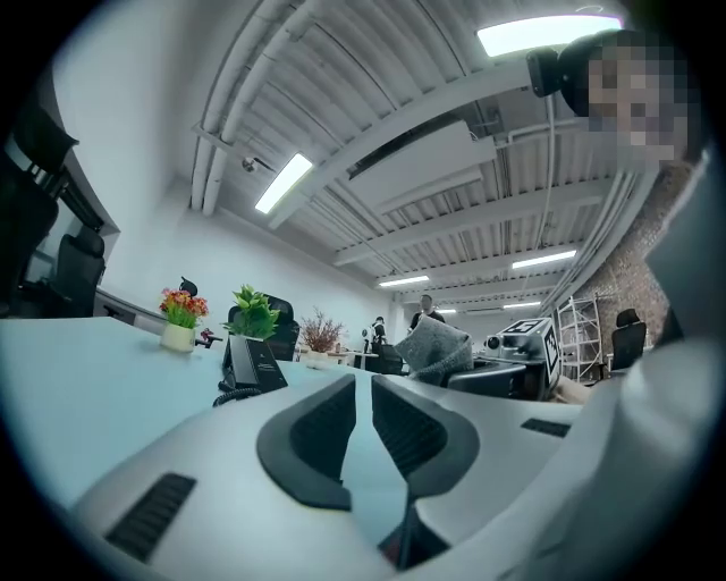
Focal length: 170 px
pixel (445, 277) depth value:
176.2 in
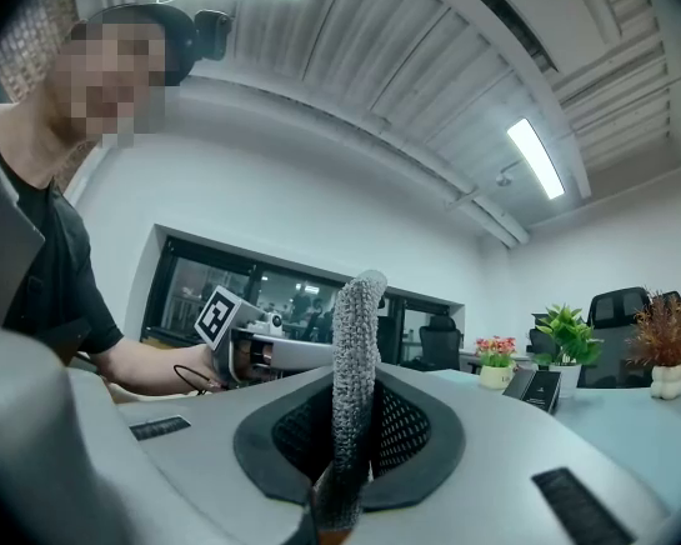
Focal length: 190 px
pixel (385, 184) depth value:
94.5 in
